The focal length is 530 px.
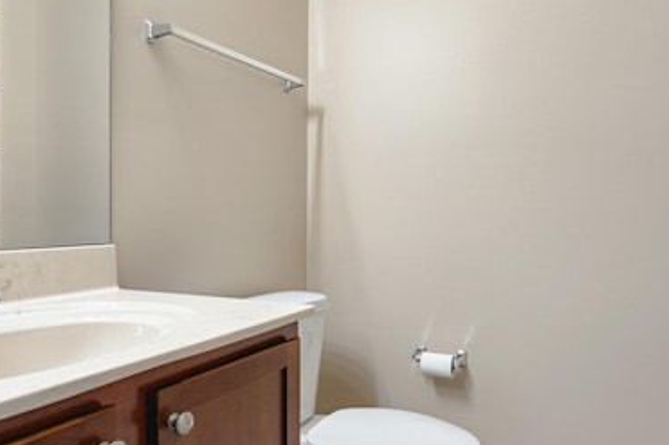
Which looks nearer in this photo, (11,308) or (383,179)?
(11,308)

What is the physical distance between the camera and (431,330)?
5.65 ft

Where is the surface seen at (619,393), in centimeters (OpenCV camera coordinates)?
(81, 49, 143)

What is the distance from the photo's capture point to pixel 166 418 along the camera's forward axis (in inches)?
27.5

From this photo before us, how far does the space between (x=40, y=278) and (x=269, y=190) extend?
30.9 inches

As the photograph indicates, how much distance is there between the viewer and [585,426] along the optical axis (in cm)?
148

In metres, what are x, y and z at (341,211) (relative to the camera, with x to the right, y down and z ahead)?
(0.03, -0.04, 1.90)

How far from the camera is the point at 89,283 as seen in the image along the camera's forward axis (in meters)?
1.20

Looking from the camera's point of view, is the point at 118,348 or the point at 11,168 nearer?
the point at 118,348

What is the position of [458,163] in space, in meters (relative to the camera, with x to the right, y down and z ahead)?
(0.41, -0.19, 1.67)

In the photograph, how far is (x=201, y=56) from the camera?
1493 millimetres

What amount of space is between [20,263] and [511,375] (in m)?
1.31

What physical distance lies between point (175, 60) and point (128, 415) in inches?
39.6

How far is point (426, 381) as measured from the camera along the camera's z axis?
5.69 feet

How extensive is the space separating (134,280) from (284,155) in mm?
697

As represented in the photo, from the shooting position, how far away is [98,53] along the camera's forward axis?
1247 millimetres

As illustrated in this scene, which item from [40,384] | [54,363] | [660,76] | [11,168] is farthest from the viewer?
[660,76]

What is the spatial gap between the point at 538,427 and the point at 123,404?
1.30 metres

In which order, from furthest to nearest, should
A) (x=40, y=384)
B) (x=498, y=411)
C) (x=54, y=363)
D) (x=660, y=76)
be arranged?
(x=498, y=411) → (x=660, y=76) → (x=54, y=363) → (x=40, y=384)

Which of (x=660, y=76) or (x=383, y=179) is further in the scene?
(x=383, y=179)

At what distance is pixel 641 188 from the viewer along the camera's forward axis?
1.39 meters

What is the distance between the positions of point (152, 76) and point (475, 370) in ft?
4.11

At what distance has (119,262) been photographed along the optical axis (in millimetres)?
1292
